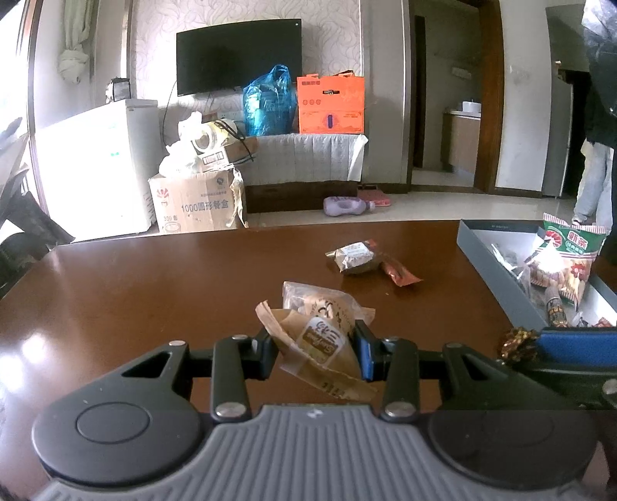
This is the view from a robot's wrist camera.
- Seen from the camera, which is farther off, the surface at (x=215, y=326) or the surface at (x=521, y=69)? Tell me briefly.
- Probably the surface at (x=521, y=69).
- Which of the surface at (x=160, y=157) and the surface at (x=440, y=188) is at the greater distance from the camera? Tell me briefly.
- It's the surface at (x=440, y=188).
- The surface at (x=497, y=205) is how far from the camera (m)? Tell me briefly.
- About 2.27 m.
